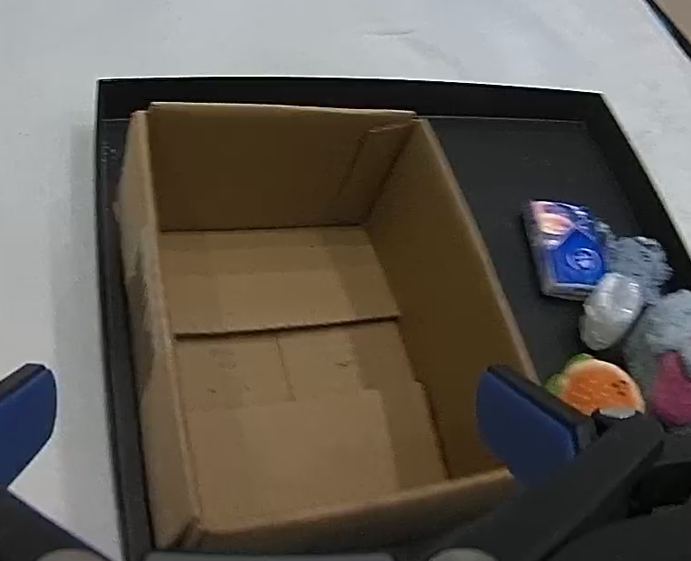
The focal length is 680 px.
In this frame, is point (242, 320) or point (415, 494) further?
point (242, 320)

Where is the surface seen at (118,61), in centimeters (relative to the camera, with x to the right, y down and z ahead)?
(-16.6, -16.0, 45.6)

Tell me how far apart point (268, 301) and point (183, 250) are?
55 mm

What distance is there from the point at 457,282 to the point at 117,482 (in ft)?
0.616

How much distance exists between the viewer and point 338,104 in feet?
1.499

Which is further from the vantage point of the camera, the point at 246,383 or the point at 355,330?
the point at 355,330

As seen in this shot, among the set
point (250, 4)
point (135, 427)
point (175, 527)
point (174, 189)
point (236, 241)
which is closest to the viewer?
point (175, 527)

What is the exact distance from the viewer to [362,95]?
45.7 cm

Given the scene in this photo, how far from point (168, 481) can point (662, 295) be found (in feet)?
1.286

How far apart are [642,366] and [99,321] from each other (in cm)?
31.3

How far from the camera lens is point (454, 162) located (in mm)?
475

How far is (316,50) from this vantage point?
52.4 cm

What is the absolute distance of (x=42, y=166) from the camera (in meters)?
0.386

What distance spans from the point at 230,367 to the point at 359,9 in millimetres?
379

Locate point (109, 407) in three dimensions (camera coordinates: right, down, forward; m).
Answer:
(-0.115, 0.065, 0.315)

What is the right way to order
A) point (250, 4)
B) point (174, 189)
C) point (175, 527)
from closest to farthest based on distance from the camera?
point (175, 527), point (174, 189), point (250, 4)

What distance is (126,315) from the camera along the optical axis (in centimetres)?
33.3

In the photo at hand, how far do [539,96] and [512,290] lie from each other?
18.0 cm

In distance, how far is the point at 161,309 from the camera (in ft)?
0.814

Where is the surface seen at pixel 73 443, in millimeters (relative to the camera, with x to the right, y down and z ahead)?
(-129, 82, 302)

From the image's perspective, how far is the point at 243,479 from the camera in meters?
0.307

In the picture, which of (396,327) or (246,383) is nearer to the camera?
(246,383)

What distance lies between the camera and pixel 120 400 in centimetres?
30.9
